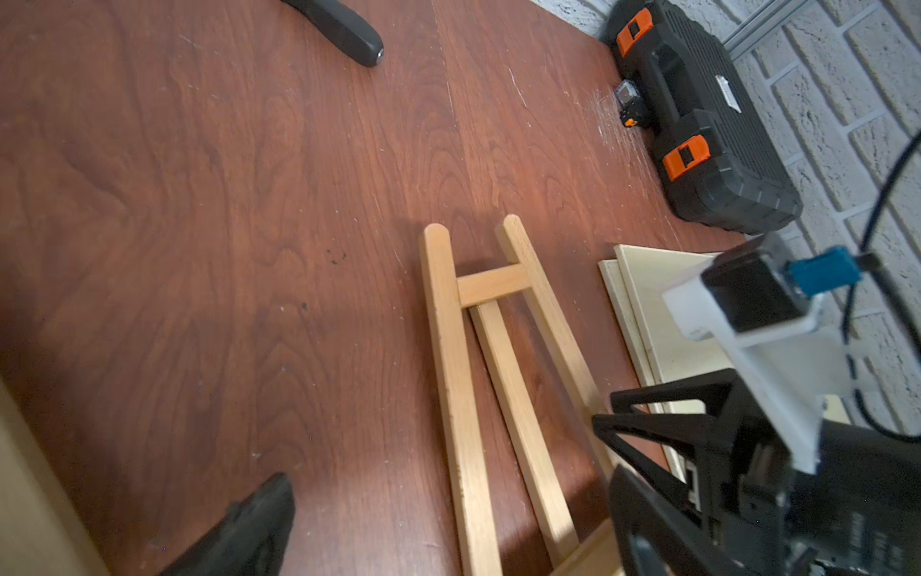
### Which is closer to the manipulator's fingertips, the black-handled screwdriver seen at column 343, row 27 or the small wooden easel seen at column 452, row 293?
small wooden easel

